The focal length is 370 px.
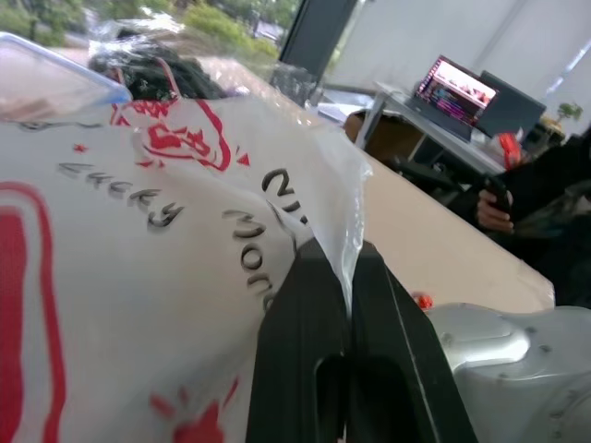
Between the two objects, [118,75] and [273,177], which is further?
[118,75]

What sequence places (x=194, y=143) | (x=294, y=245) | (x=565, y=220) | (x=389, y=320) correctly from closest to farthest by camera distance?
(x=389, y=320) < (x=294, y=245) < (x=194, y=143) < (x=565, y=220)

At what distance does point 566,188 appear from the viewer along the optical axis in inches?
33.41

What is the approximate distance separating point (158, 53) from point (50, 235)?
1.259 ft

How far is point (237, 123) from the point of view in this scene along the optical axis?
0.431 ft

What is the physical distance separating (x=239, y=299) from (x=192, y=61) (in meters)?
0.438

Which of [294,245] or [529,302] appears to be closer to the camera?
[294,245]

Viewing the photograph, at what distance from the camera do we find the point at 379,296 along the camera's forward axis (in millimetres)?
68

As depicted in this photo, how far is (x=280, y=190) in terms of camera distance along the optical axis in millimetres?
107

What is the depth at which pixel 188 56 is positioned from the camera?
1.482 feet

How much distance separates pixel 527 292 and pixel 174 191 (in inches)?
23.14

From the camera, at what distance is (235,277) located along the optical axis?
94mm

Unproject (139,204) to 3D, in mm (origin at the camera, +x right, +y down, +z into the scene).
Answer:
(-47, -6, 107)

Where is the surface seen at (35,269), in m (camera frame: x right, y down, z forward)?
(-0.068, 0.012, 0.093)

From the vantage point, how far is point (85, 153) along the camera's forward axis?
122 mm

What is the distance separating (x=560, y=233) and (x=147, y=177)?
0.966 meters

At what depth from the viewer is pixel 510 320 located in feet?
0.548
